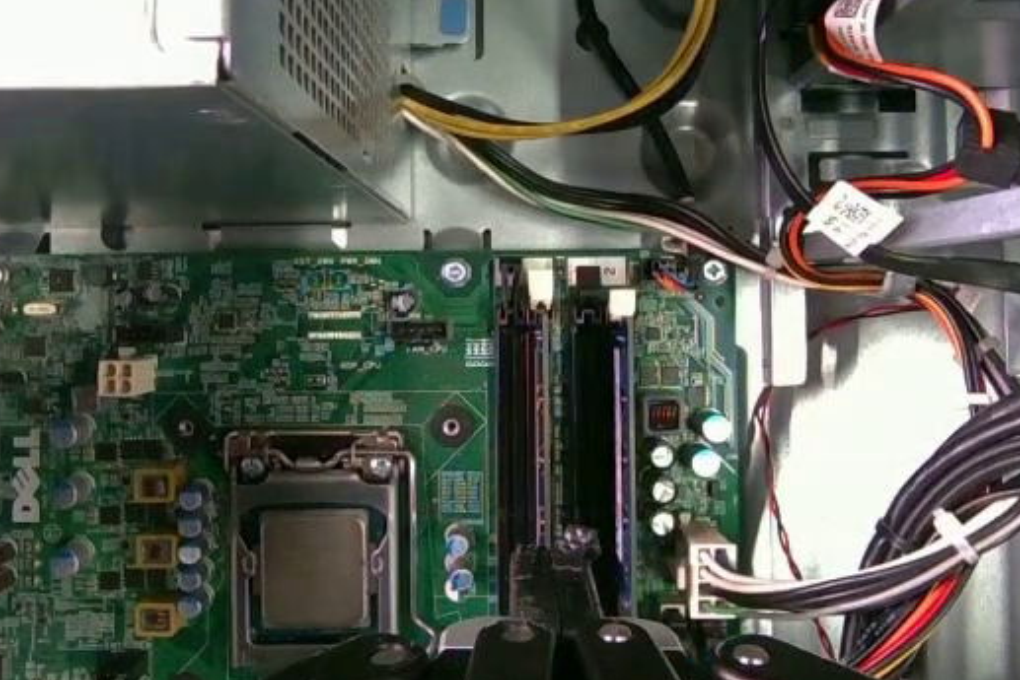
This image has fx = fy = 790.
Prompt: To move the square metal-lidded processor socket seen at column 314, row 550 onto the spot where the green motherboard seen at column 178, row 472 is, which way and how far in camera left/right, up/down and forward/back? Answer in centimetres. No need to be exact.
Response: Left by 4 cm, up by 2 cm, forward by 0 cm.

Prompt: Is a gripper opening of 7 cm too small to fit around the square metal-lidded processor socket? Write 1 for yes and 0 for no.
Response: 0

